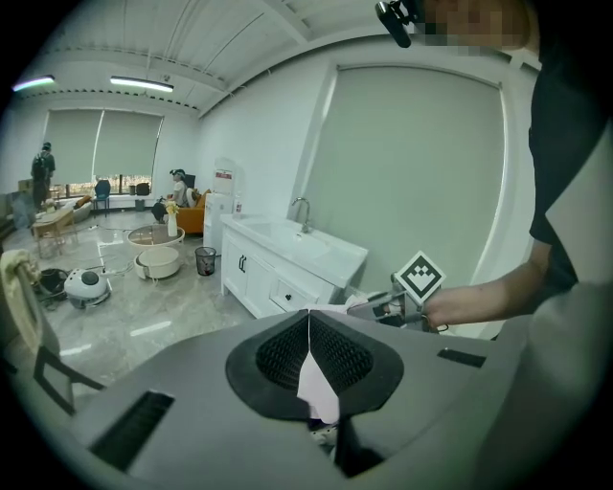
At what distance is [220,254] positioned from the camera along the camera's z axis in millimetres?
1930

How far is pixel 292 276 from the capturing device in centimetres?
72.3

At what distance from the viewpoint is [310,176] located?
4.394ft

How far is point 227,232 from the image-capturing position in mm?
1059

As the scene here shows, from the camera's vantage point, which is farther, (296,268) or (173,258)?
(173,258)

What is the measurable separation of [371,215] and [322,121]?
1.059 metres

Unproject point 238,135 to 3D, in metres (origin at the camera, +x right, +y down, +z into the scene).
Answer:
(-1.028, -1.599, 1.760)

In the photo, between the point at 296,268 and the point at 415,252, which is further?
the point at 415,252

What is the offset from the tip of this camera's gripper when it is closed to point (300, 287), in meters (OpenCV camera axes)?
(-0.044, 0.172, 0.581)

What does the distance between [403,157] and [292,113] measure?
115.7cm

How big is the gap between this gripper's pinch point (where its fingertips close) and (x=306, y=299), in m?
0.619

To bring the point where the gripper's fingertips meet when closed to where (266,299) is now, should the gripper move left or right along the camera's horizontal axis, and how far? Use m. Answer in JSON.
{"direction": "left", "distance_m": 0.272}

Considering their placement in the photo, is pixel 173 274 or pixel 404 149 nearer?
pixel 404 149

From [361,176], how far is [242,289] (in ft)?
4.311

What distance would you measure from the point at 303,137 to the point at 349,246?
41.74 inches

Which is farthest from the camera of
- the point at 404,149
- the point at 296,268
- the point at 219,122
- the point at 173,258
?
the point at 219,122

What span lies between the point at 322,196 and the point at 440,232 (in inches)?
39.43

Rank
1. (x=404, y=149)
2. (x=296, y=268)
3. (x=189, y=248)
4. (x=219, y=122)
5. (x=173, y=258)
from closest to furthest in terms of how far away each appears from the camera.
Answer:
(x=296, y=268)
(x=404, y=149)
(x=173, y=258)
(x=189, y=248)
(x=219, y=122)

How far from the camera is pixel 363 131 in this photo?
1.015 metres

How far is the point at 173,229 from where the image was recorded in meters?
1.159

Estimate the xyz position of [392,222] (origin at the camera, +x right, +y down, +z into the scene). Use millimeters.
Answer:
(640, -147, 1001)

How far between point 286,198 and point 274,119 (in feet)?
3.320

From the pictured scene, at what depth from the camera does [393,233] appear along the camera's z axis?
3.299 ft

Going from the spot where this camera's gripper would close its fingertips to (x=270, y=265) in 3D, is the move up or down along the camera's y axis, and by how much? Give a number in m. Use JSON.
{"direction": "down", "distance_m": 0.083}

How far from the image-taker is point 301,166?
124.3 centimetres

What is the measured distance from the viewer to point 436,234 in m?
0.835

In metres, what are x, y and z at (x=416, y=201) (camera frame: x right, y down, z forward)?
(0.788, -0.295, 0.889)
